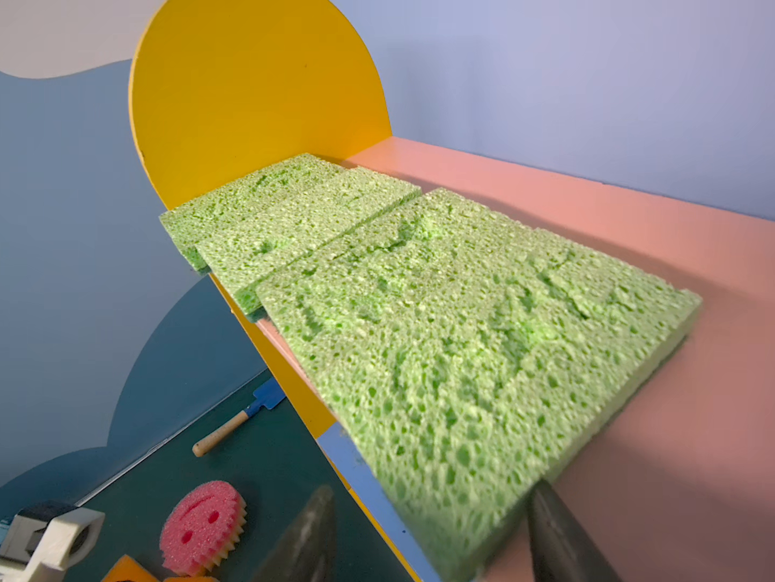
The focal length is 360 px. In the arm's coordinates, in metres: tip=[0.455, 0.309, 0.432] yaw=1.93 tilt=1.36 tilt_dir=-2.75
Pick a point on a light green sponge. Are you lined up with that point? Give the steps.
Light green sponge: at (473, 336)
Spot straight below the gripper: (420, 501)
Offset right in the picture ≈ 0.020 m
Offset up in the picture ≈ 0.044 m
Picture right, in the arm's axes = (cos(yaw), sin(yaw)) = (cos(1.93), sin(1.93)) = (-0.352, 0.936)
Picture up, in the arm's axes = (-sin(yaw), cos(yaw)) = (-0.936, -0.352)
Move = offset right · picture right + offset up · picture up = 0.020 · (-0.352, 0.936) + 0.044 · (-0.936, -0.352) = (-0.048, 0.003) m
Goal = tip + move = (0.455, 0.309) + (-0.048, 0.003) = (0.407, 0.312) m
Distance to move = √((-0.048)² + 0.003²) = 0.048 m
Lined up (within 0.02 m)? 0.048 ≥ 0.02, so no
